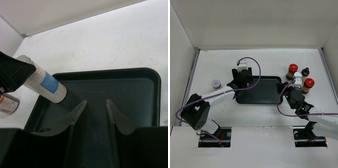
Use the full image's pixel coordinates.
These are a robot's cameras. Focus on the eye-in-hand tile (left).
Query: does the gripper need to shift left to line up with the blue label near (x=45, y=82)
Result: Yes
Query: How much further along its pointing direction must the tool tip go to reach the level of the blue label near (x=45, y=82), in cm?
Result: About 14 centimeters.
